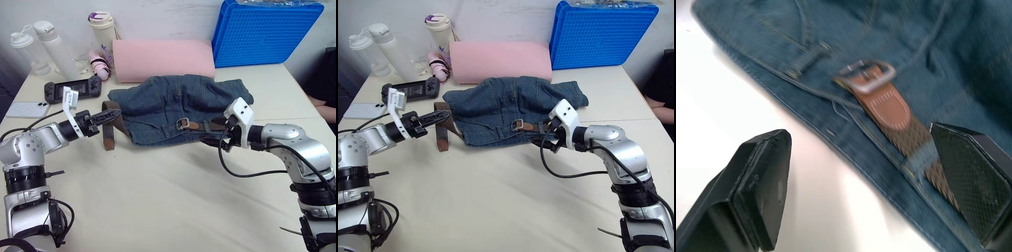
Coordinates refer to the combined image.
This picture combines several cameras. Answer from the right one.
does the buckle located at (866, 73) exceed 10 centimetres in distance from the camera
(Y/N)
Y
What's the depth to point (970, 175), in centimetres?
7.0 centimetres
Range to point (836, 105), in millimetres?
138 millimetres
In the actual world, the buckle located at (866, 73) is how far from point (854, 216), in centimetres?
9.0 centimetres
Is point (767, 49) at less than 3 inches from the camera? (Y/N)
N
